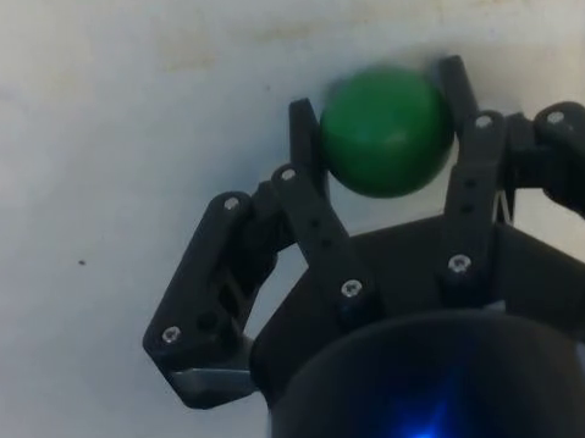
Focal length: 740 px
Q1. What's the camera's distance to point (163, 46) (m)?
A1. 0.26 m.

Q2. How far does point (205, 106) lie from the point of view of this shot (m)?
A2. 0.27 m.

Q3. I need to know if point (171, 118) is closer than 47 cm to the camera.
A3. Yes.

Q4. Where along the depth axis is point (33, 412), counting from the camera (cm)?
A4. 41 cm.

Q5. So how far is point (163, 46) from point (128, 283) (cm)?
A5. 12 cm.

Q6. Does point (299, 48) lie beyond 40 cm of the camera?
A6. No.

